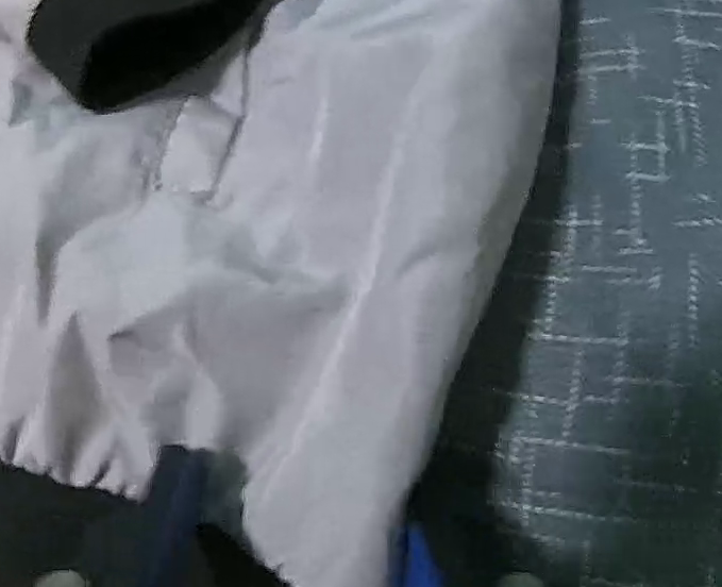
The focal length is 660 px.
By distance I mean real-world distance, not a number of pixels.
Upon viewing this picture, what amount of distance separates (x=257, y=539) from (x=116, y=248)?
0.065 metres

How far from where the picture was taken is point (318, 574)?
0.327 ft

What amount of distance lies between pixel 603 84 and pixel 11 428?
14.0 centimetres

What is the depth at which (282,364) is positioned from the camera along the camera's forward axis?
0.370ft

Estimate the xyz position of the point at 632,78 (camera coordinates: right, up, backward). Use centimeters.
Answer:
(5.5, 4.3, -11.9)

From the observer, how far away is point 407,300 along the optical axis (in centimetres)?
10.5

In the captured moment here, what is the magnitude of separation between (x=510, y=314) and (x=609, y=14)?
0.068 meters

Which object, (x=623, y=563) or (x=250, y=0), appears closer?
(x=623, y=563)

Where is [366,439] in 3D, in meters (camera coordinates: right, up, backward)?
(0.001, -0.023, -0.102)

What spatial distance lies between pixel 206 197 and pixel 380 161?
3.9 cm

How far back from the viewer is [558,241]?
11.6cm

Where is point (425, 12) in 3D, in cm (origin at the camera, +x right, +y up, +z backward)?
(1.4, 5.5, -12.0)

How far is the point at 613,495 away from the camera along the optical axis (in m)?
0.102

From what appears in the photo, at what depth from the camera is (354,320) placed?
0.109m

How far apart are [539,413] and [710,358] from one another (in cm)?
3.2

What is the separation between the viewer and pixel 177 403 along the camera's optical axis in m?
0.115

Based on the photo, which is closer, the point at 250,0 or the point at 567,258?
the point at 567,258

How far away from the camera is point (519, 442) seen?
11.0 cm

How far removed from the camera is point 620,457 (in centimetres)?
10.3

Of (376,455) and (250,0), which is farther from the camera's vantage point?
(250,0)
